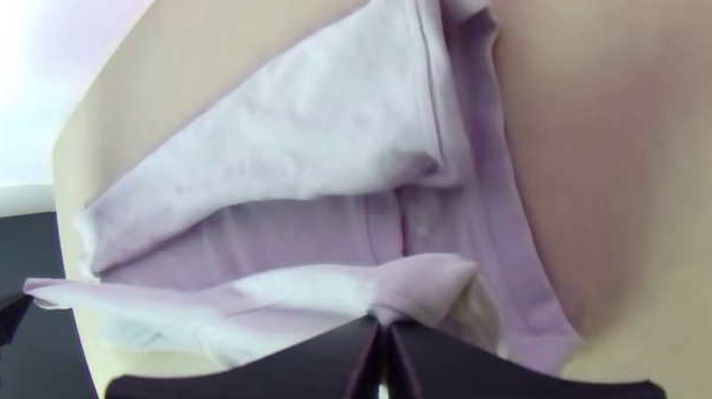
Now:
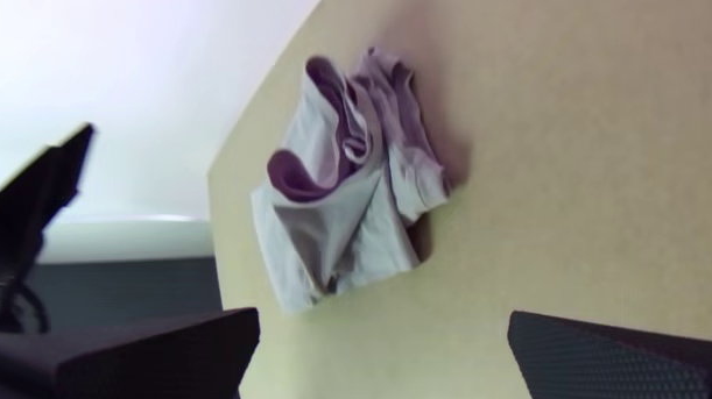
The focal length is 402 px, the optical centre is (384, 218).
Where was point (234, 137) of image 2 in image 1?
[71, 125]
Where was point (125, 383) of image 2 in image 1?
on the gripper
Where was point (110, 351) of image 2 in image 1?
on the gripper
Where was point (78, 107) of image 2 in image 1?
out of view
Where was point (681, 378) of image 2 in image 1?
on the gripper
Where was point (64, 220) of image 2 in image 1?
out of view
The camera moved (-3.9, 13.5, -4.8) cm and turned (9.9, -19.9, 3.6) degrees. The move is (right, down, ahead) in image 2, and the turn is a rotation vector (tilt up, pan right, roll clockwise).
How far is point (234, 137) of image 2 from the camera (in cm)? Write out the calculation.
Same point in image 1: (71, 125)
Lens distortion: too large to triangulate
Depth by eye ≈ 75.6 cm
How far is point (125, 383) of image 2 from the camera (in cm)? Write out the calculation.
Same point in image 1: it moves with the camera, so can't triangulate
Depth by eye ≈ 5.2 cm
